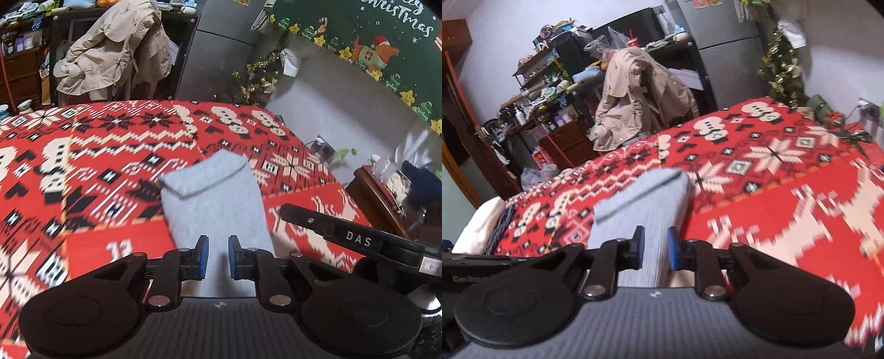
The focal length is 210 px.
est. distance the point at (731, 212) to the beige coat at (632, 102) (cm): 79.9
shallower of the point at (523, 127) and the beige coat at (632, 102): beige coat at (632, 102)
straight-line distance the point at (677, 182) to the point at (483, 163) (cm): 305.4
the point at (690, 57) ↔ the point at (541, 136) distance (cm): 150.9
